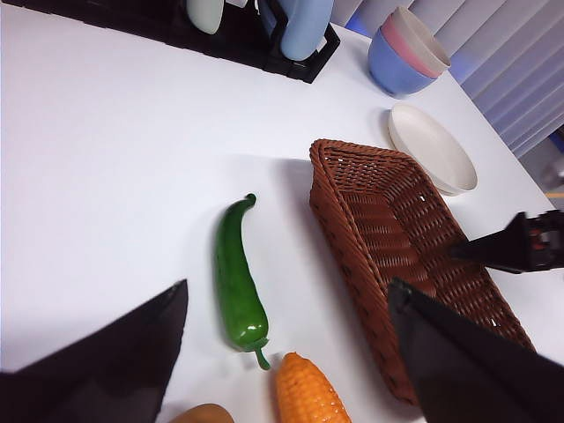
how far till the fingertips are even with the cucumber at (238,281)
(Unit: cm) Format: JSON
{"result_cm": 16.0}

Which way and how far, on each of its three axes, should the hand travel to reach the corn at (308,393)? (Unit: cm) Format: JSON Use signs: + is left and up and forward.
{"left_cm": -1.4, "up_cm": -13.9, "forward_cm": 9.8}

The cucumber at (238,281) is on the left or the right of the end effector? Format: JSON
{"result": "left"}

